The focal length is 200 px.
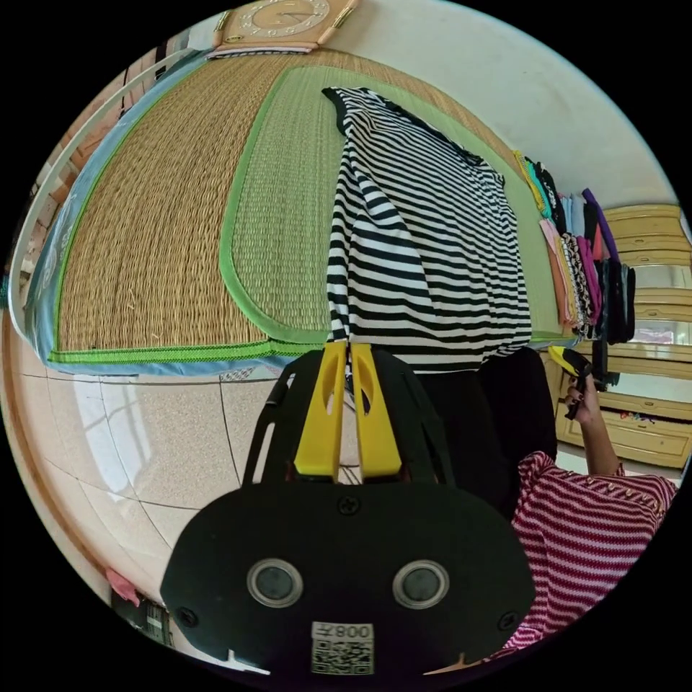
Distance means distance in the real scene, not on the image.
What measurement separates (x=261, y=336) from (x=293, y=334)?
30mm

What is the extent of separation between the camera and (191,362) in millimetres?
165

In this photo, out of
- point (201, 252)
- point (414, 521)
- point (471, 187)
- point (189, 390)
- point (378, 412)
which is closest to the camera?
point (414, 521)

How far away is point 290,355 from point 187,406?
706mm

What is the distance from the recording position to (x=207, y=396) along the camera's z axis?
0.621 metres

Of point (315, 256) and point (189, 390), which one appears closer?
point (315, 256)

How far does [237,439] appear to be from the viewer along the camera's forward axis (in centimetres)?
66.3

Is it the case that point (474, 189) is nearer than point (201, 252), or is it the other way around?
point (201, 252)

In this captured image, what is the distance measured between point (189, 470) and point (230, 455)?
211mm

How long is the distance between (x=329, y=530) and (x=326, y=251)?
22.8 centimetres

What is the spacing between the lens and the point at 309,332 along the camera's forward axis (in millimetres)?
196

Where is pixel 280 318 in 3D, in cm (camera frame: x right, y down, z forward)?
(-6.6, -3.2, 18.4)

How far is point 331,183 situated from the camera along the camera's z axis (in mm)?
205

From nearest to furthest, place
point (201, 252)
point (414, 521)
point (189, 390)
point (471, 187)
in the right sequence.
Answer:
1. point (414, 521)
2. point (201, 252)
3. point (471, 187)
4. point (189, 390)

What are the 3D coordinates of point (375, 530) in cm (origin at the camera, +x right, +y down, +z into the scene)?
(0.6, 4.7, 4.1)

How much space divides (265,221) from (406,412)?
0.731 ft

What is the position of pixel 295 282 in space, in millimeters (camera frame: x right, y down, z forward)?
(-55, -71, 191)

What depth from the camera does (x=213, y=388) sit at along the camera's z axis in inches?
24.79

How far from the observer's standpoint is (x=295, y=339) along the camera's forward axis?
0.190 m

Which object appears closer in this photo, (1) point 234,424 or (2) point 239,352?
(2) point 239,352

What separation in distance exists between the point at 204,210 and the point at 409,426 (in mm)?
276

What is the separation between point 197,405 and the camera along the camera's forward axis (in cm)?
60.6

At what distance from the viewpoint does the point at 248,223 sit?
0.566ft
